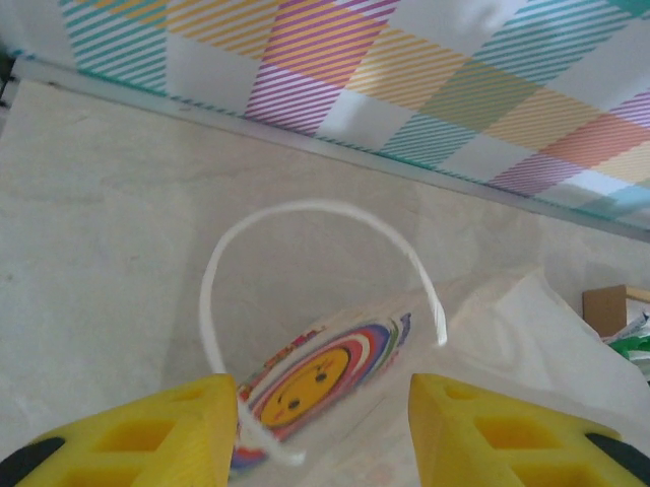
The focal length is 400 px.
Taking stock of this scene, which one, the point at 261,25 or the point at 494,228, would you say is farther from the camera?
the point at 494,228

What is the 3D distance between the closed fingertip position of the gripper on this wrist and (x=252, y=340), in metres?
0.31

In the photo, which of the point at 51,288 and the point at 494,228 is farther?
the point at 494,228

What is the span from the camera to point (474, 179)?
565 mm

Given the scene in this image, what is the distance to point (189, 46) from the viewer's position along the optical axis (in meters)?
0.37

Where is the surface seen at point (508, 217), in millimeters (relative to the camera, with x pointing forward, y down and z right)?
(554, -38, 264)

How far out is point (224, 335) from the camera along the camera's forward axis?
38.2cm

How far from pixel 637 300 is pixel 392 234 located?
36.8 cm

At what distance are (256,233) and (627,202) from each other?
0.56 metres

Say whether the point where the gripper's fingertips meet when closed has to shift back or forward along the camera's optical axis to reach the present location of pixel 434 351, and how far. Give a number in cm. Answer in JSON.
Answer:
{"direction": "forward", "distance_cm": 7.7}

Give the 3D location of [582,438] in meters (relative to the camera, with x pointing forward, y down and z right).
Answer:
(0.062, 0.030, 0.041)

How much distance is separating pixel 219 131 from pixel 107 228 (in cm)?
15.5

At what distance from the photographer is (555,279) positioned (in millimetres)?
558

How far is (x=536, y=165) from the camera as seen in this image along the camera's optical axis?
1.712 ft

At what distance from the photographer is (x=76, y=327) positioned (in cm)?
34.1

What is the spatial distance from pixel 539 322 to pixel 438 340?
0.06 m

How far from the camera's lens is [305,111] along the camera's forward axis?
0.45 m

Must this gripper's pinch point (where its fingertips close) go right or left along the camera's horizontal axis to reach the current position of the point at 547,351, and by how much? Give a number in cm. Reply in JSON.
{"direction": "right", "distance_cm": 10.7}

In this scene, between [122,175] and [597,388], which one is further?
[122,175]

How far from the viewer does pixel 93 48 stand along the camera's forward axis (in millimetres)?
382

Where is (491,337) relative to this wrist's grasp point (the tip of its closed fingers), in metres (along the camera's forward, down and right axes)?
(0.087, 0.007, 0.077)

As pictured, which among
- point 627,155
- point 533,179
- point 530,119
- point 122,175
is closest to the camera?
point 122,175

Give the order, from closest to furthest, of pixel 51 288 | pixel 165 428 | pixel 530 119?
pixel 165 428 < pixel 51 288 < pixel 530 119

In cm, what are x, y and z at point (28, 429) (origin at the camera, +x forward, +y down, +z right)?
(31.2, 14.6, -22.9)

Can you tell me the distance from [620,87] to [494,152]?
14.4cm

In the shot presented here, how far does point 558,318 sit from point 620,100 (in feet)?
1.09

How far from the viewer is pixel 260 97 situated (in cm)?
43.4
